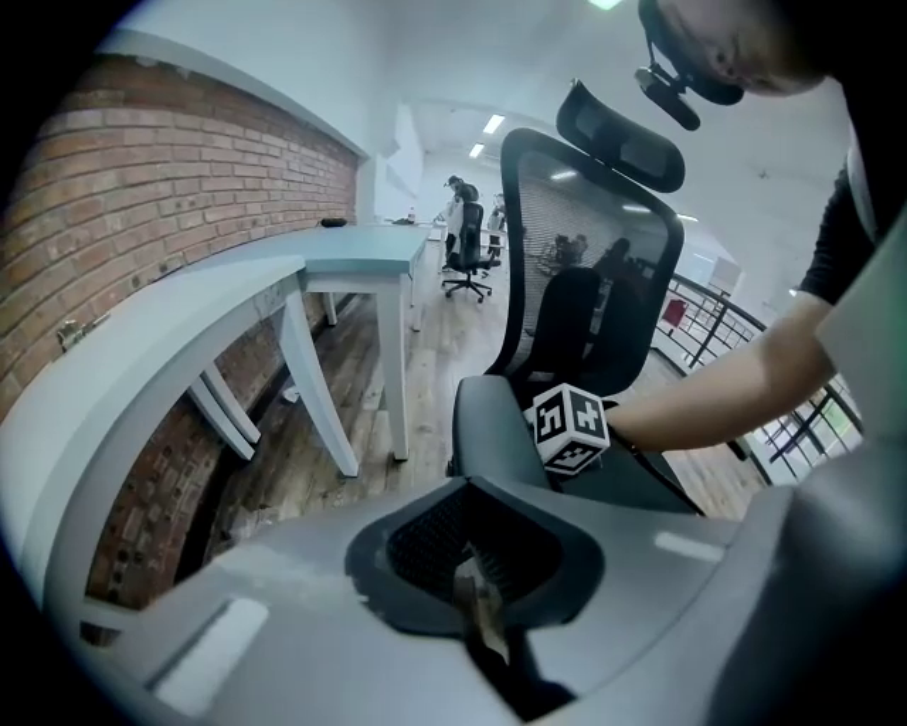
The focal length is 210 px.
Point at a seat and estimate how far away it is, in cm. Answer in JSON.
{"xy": [468, 261], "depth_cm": 207.8}
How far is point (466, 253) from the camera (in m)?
2.021
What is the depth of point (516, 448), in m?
0.204
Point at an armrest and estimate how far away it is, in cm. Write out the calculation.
Pixel: (492, 440)
Endpoints: (454, 432), (529, 432)
Span in pixels = 529 - 454 = 75 px
Actual span: about 8.2 cm
Depth = focal length * actual span / span in pixels = 210 * 8.2 / 75 = 23.0 cm
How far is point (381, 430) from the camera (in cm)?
92.5
